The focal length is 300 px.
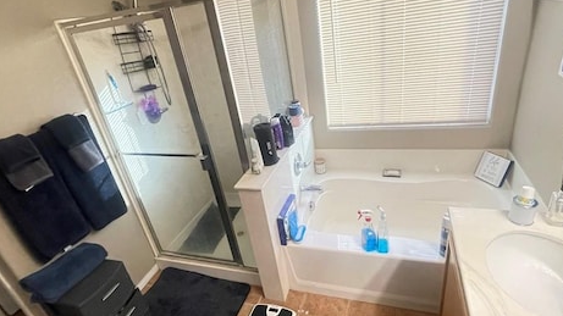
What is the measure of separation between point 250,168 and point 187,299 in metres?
1.11

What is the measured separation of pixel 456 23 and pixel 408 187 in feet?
3.83

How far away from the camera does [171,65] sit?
172 cm

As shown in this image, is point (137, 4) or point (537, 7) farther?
point (137, 4)

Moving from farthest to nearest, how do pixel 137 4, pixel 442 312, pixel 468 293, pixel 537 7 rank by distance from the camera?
pixel 137 4 → pixel 537 7 → pixel 442 312 → pixel 468 293

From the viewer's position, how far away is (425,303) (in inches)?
67.3

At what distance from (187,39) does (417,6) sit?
145 centimetres

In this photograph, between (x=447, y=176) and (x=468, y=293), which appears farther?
(x=447, y=176)

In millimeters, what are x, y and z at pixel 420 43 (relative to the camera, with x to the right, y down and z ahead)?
(943, -772, 2012)

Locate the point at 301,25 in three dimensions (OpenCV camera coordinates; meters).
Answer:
(0.14, -0.94, 2.15)

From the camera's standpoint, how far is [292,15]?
213cm

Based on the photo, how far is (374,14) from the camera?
6.61ft

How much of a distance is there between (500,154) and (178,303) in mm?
2511

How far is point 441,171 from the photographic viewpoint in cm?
232

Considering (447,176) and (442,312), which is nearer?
(442,312)

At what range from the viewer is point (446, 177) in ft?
7.43

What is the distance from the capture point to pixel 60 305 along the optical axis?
146 centimetres

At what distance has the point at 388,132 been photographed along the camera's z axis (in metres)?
2.34

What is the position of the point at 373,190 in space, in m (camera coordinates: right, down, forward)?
(0.75, 0.27, 2.39)

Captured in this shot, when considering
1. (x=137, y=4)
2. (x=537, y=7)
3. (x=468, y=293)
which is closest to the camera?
(x=468, y=293)

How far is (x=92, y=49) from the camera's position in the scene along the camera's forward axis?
1.86 metres

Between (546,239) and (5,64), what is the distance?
2470mm

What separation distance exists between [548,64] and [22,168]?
8.97ft
